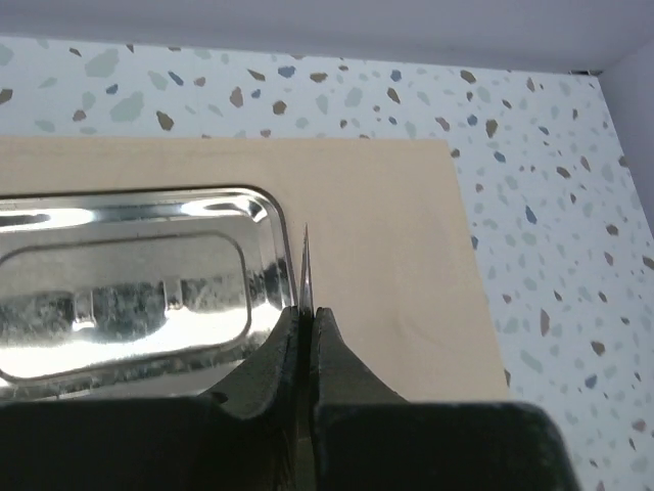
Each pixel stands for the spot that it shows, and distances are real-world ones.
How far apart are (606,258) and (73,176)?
1.789ft

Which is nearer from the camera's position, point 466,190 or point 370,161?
point 370,161

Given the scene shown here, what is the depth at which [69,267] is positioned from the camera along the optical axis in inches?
11.10

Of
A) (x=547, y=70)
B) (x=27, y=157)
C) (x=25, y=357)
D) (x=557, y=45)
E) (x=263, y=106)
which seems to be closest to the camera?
(x=25, y=357)

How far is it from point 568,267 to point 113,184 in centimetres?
45.6

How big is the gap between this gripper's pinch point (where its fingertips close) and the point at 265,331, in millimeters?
177

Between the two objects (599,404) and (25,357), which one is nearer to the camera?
(25,357)

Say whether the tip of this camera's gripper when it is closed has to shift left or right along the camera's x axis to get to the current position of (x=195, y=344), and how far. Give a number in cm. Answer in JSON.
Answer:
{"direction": "left", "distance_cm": 9.5}

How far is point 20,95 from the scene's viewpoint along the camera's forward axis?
11.94 inches

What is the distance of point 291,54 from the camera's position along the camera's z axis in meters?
0.392

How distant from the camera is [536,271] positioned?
0.423 meters

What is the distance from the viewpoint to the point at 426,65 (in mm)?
447

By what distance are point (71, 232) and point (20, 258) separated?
35 mm

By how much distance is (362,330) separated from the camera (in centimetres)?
34.1

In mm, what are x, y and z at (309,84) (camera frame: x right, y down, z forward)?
(-24, -161, 389)

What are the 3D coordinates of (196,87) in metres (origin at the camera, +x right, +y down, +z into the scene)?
(-0.122, -0.143, 0.351)

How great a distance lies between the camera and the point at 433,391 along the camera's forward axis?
1.142 ft

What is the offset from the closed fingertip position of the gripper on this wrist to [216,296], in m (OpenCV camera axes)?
(-0.083, 0.012, 0.161)

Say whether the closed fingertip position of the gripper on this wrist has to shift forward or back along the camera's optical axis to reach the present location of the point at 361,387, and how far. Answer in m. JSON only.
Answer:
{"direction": "back", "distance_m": 0.070}

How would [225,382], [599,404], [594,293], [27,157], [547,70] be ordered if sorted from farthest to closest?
[547,70], [594,293], [599,404], [27,157], [225,382]

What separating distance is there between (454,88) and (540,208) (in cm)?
16.7

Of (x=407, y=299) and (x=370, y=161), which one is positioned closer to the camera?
(x=407, y=299)

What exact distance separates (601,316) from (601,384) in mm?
72

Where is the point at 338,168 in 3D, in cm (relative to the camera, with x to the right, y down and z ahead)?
(0.5, -7.5, 37.4)

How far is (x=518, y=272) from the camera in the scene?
41.4 centimetres

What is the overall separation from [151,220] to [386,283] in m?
0.203

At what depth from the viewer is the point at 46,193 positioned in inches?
11.36
